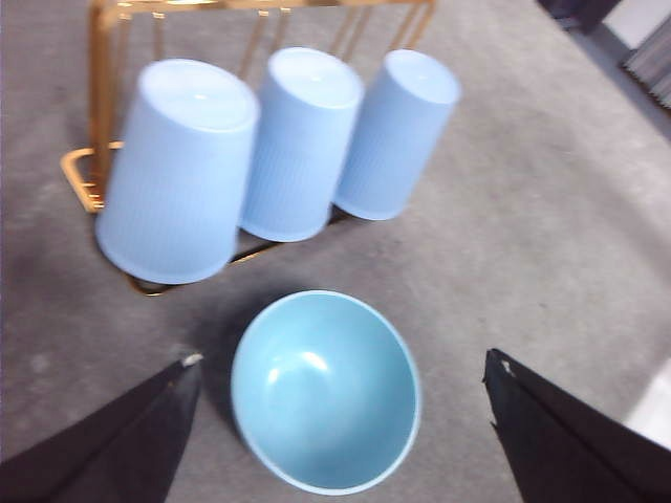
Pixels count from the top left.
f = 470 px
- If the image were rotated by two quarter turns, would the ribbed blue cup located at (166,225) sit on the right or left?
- Right
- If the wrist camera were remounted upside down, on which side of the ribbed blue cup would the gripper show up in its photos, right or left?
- Left
